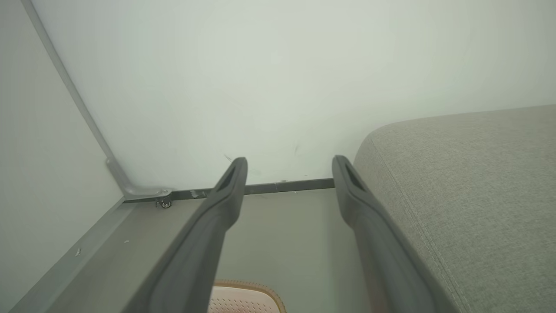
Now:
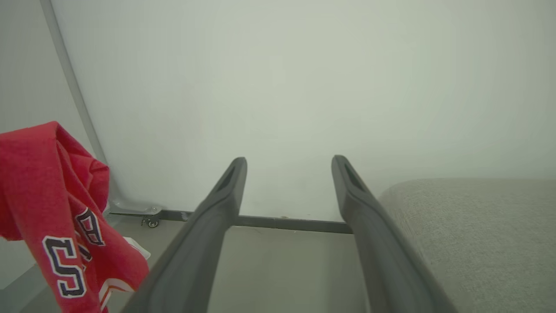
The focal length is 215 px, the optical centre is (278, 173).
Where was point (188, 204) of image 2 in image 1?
[195, 182]
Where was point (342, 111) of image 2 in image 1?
[323, 73]
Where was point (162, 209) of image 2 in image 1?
[172, 191]
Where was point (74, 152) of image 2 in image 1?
moved
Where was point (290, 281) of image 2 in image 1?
[296, 232]
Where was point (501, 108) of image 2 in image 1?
[465, 50]
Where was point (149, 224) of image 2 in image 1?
[163, 205]
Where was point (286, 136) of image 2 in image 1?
[275, 104]
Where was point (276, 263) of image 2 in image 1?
[282, 219]
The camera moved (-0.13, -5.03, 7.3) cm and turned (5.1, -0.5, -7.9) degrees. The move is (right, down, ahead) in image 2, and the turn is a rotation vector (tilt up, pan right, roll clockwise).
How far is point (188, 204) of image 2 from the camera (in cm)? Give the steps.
Match in image 1: (195, 182)
Lens distortion: small
Without the rotation = (195, 182) rotated by (-5.1, 0.5, 7.9) degrees = (195, 190)
Shift in y = 190 - 204 = -14 px
Pixels from centre = 190 - 173 = 17 px
Depth = (focal length * move down - pixels from centre * move ahead) / shift = (215 * (-5.03) - 17 * 7.3) / (-14) = (-1081.45 - 124.1) / (-14) = -1205.55 / (-14) = 86.1 cm
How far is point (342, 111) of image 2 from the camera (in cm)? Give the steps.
Match in image 1: (323, 73)
Lens distortion: small
Without the rotation = (323, 73) rotated by (-5.1, 0.5, 7.9) degrees = (335, 102)
Shift in y = 102 - 111 = -9 px, too small to triangulate
Estimated depth: about 58.5 cm
